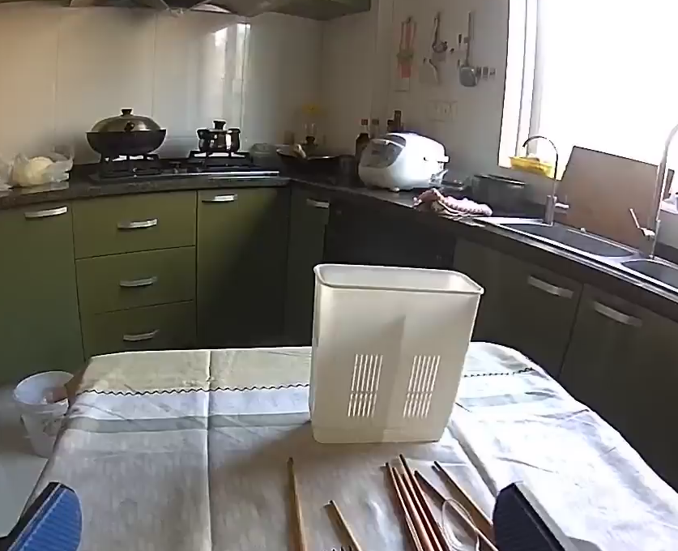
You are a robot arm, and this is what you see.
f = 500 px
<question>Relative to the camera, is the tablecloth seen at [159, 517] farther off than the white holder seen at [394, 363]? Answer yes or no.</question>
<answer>no</answer>
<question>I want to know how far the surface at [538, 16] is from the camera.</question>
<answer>Around 5.6 ft.</answer>
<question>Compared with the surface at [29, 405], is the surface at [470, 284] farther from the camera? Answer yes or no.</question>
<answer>no</answer>
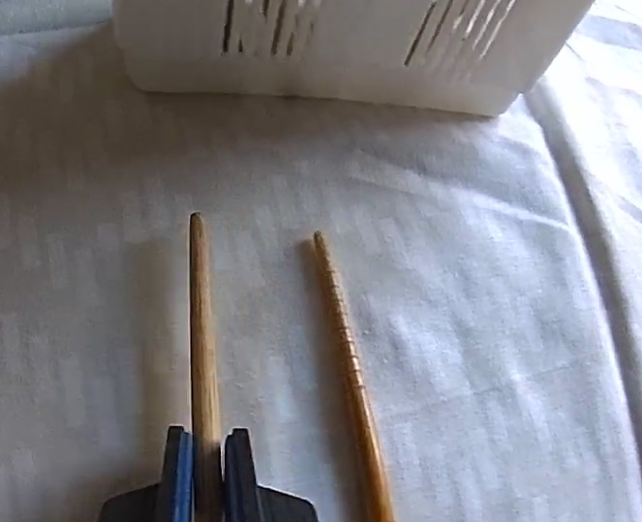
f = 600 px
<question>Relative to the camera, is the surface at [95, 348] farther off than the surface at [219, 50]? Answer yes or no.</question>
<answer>no</answer>
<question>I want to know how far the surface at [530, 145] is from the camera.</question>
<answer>Around 0.7 ft.</answer>
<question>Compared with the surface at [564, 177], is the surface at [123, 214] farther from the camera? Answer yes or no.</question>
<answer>no</answer>
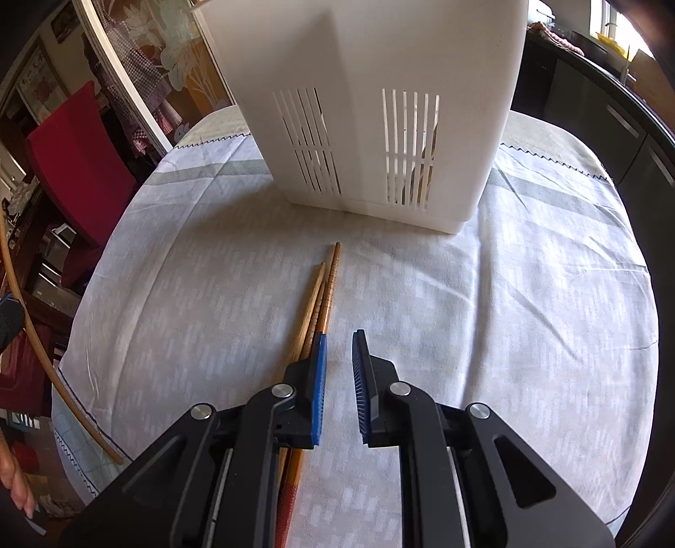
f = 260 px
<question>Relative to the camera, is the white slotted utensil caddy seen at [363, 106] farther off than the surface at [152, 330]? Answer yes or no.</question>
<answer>no</answer>
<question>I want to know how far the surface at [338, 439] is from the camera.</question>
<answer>Around 0.4 ft.</answer>
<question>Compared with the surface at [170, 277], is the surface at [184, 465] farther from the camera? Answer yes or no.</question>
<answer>no</answer>
